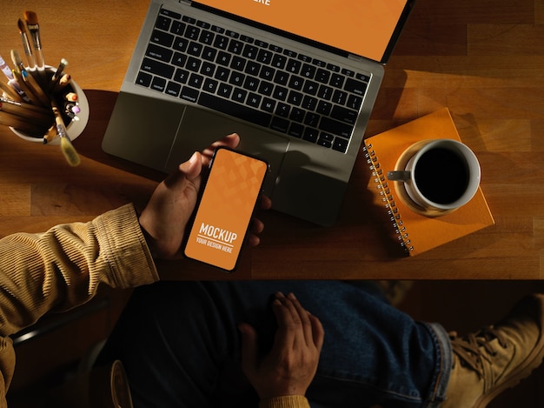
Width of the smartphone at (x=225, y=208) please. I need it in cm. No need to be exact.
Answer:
I'd estimate 7cm.
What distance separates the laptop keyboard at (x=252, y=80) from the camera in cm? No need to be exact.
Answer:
97cm, roughly.
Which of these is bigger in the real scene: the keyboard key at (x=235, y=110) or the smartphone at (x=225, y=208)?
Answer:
The smartphone is bigger.
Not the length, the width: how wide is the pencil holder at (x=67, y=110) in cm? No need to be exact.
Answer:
About 8cm, judging by the image.
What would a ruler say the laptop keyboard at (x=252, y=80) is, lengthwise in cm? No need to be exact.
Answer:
That's around 27cm.
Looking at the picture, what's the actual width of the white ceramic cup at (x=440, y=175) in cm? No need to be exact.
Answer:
It measures about 9cm.
